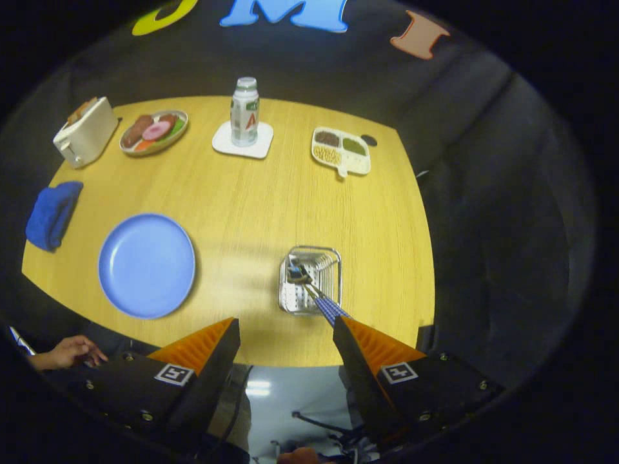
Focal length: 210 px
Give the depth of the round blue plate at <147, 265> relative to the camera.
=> 283 millimetres
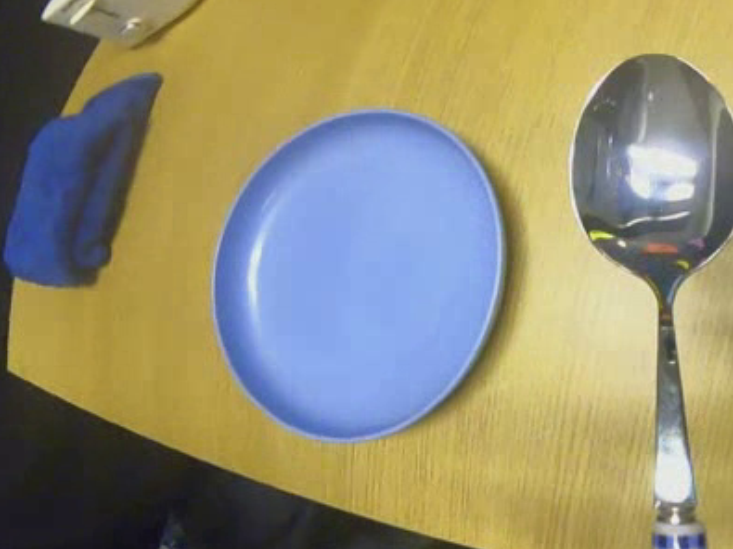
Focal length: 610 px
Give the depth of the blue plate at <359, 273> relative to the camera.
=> 353 millimetres
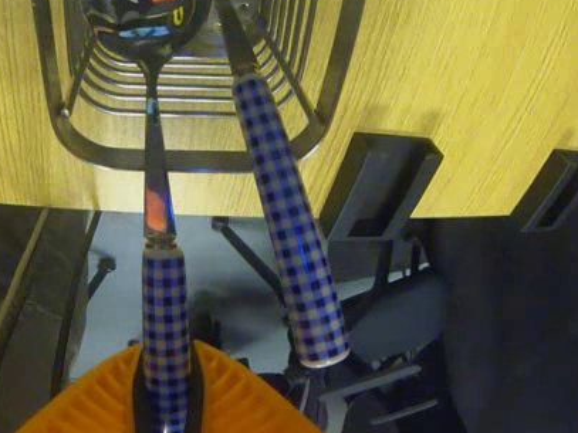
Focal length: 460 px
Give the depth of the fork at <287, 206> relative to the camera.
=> 124 millimetres
